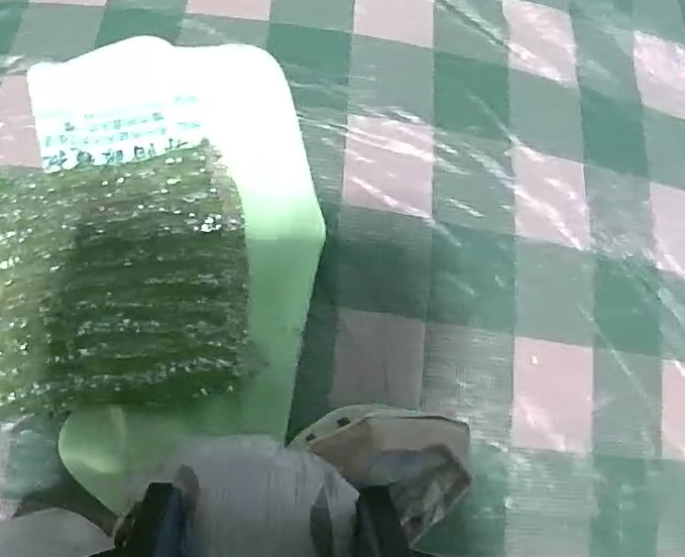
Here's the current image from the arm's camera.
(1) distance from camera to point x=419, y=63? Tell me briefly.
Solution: 8.5 inches.
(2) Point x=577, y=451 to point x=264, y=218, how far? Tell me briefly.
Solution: Close to 4.8 inches.
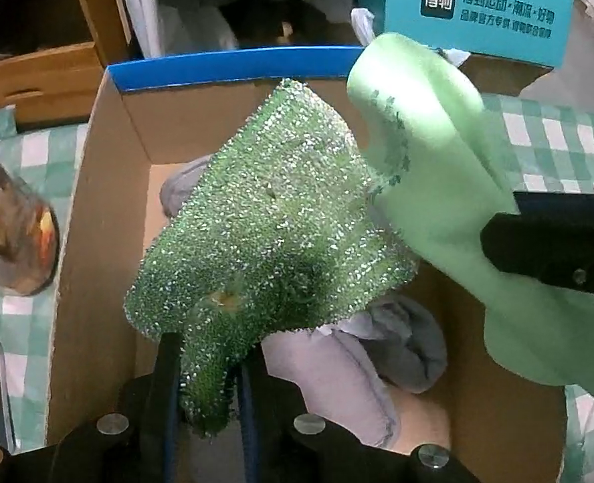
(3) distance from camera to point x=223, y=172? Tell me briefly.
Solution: 4.9 inches.
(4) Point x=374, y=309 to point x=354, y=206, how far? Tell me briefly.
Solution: Close to 4.1 inches.
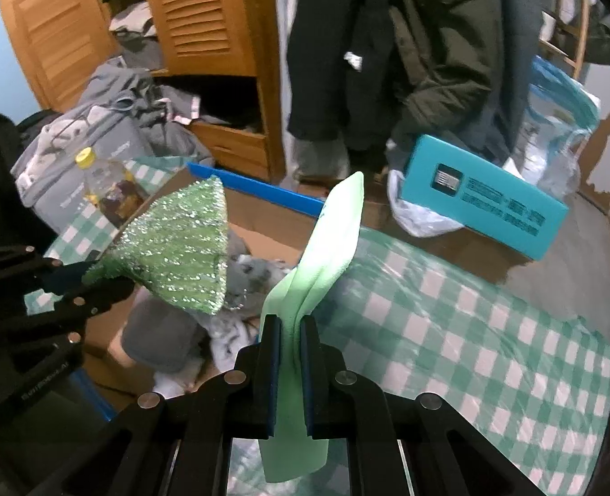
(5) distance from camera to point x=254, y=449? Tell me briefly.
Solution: 9.4 inches.
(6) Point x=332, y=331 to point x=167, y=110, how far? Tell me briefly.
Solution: Close to 38.3 inches.
